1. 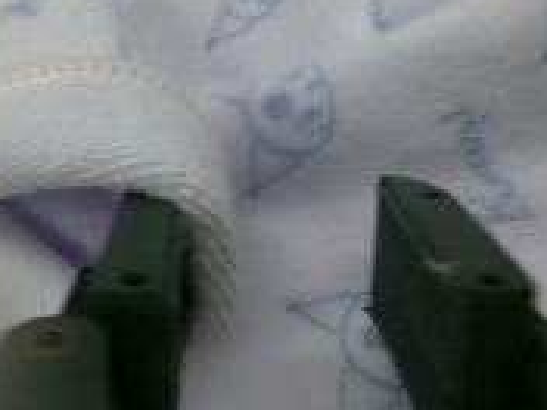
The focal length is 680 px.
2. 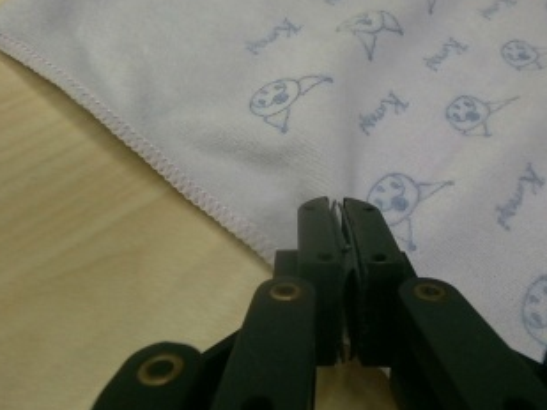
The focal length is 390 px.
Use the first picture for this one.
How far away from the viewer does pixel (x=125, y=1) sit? 18.3 centimeters.
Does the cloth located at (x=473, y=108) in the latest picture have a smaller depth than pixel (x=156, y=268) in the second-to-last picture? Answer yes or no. No.
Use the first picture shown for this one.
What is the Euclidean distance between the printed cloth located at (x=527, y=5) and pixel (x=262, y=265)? 6.8 centimeters.
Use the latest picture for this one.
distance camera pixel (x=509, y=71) 17.0 centimeters.
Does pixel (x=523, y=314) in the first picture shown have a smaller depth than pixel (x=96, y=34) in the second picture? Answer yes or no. Yes.
